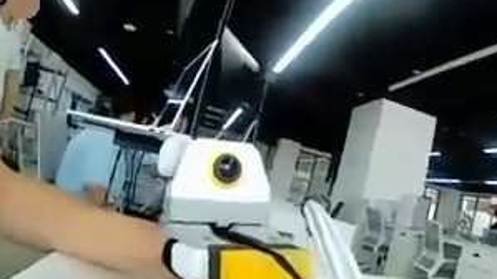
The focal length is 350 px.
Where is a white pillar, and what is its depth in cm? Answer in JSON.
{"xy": [389, 135], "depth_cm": 500.0}
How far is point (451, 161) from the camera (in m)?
5.63
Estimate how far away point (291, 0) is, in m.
3.52
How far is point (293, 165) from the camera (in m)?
6.16
